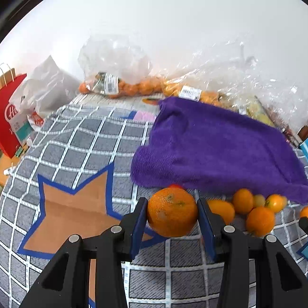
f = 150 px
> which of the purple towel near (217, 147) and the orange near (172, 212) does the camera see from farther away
purple towel
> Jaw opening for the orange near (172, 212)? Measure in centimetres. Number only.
4
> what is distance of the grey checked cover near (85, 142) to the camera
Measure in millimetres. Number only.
210
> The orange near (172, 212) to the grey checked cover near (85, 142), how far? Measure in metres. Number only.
0.20
